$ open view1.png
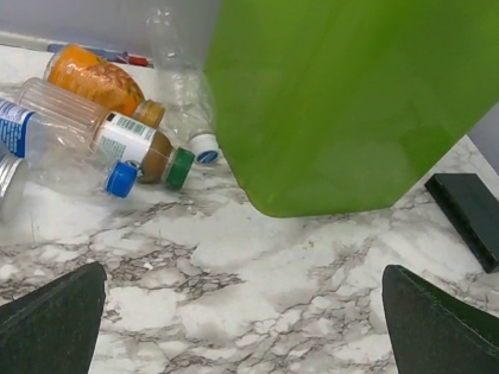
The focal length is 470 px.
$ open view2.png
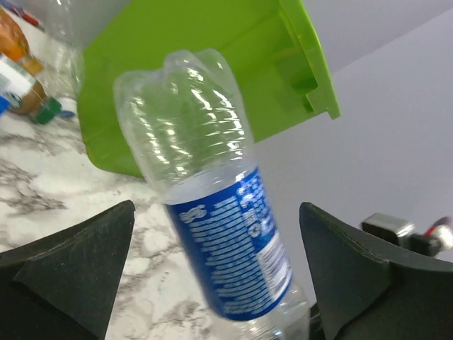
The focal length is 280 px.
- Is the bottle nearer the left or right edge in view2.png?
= left
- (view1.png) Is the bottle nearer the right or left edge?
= left
